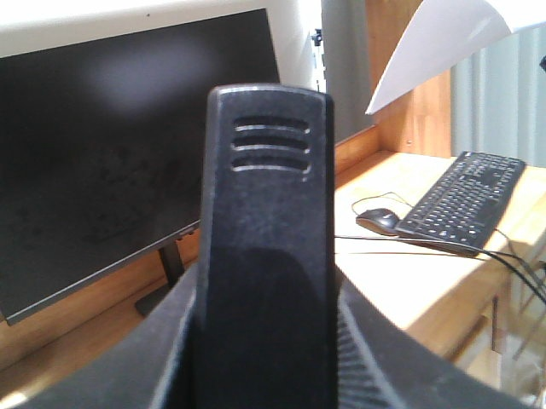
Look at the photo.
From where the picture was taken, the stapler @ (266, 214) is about 0.096 m away.
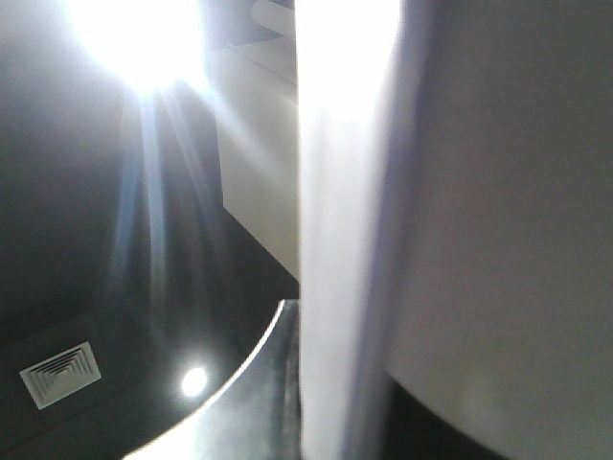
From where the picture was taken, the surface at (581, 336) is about 0.067 m away.
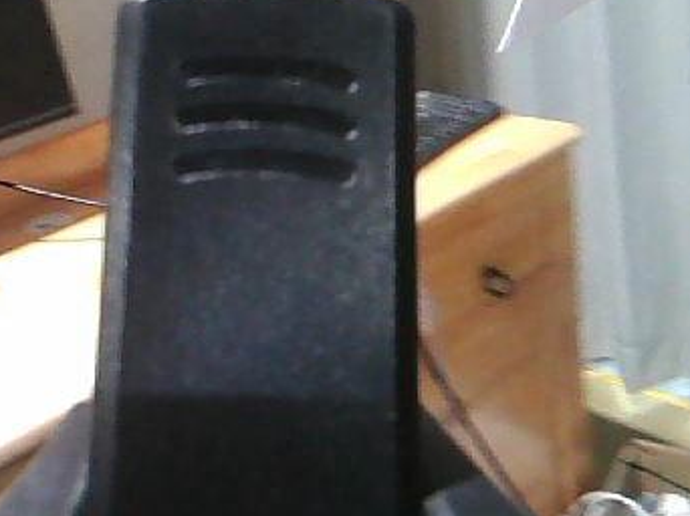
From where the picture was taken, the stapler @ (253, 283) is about 0.100 m away.
